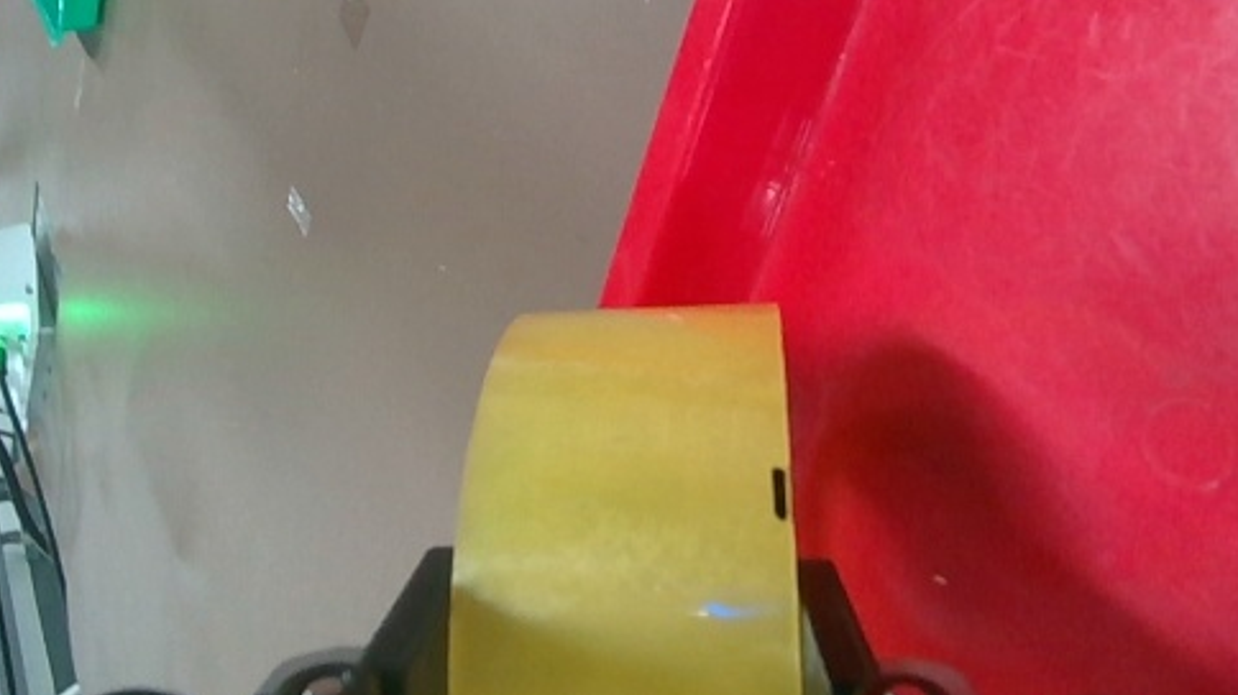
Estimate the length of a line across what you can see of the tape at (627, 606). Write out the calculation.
Physical size ≈ 4.9 cm
Opposite edges: (455, 588), (793, 580)
Apparent size = √((793 − 455)² + (588 − 580)²) = 338 px
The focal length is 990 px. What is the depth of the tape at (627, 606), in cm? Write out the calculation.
Depth = focal length × physical size ÷ apparent size = 990 × 4.9 ÷ 338 = 14.4 cm
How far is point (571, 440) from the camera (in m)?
0.157
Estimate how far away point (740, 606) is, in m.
0.140
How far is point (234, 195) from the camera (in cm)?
58.2
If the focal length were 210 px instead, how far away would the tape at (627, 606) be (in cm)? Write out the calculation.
Depth = focal length × physical size ÷ apparent size = 210 × 4.9 ÷ 338 = 3.0 cm
